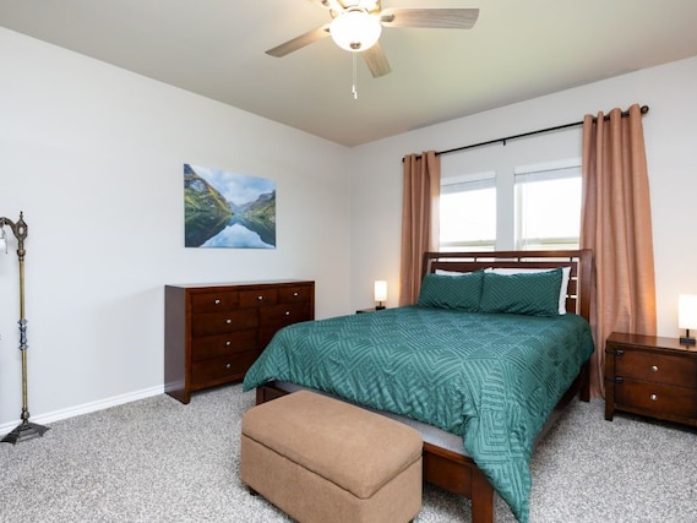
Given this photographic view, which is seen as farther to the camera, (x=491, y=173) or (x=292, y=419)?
(x=491, y=173)

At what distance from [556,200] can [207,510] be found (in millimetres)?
3654

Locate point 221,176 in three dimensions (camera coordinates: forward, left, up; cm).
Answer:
(379, 128, 85)

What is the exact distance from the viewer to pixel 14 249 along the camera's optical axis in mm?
2670

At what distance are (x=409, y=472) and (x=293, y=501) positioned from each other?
52cm

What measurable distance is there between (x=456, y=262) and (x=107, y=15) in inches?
139

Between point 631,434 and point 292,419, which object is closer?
point 292,419

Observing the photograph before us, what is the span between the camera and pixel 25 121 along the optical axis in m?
2.71

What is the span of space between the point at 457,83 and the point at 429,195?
1.28 meters

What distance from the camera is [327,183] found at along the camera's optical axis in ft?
16.3

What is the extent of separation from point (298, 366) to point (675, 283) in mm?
3018

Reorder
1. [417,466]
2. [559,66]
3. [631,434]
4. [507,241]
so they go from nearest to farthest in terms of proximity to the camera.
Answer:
[417,466] < [631,434] < [559,66] < [507,241]

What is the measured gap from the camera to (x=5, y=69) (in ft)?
8.63

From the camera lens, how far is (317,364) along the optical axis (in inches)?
87.7

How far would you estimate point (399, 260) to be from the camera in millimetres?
4649

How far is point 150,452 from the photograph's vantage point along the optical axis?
234 centimetres

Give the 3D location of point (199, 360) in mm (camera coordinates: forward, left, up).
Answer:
(3207, 1266, -842)

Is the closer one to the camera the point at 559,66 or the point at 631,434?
the point at 631,434

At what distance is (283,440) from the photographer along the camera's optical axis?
164 cm

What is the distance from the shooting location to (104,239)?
3.07 metres

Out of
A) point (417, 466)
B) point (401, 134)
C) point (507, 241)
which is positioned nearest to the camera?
point (417, 466)

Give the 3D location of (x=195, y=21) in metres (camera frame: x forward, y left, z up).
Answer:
(2.50, 1.01, 1.59)

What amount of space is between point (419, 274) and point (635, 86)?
2.60m
